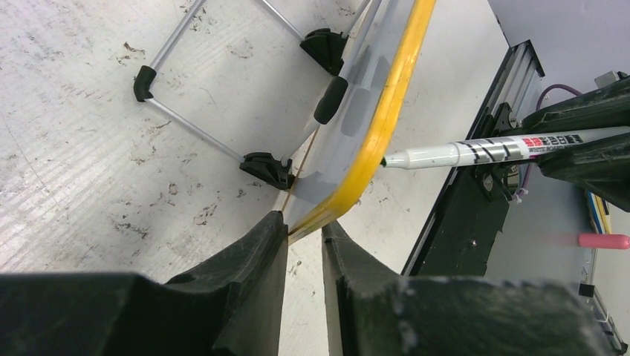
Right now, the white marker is three inches from the gripper tips.
